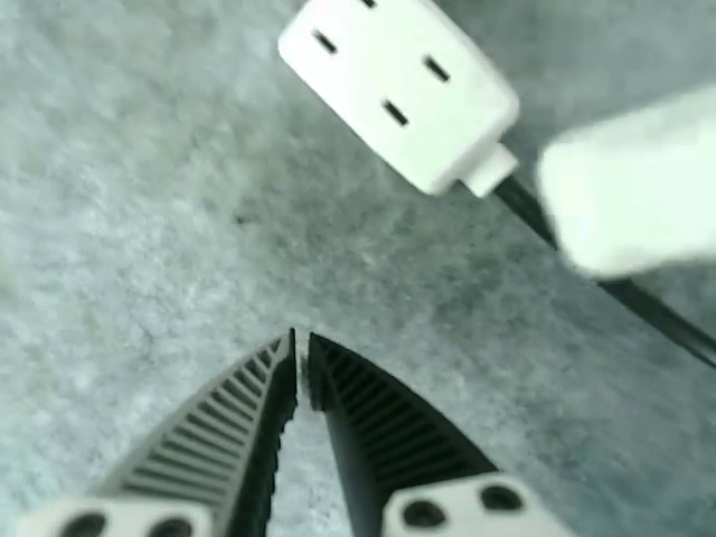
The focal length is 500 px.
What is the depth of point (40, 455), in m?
0.171
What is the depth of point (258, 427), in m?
0.092
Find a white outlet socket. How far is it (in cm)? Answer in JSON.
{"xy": [397, 90], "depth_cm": 10.5}
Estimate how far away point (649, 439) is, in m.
0.127
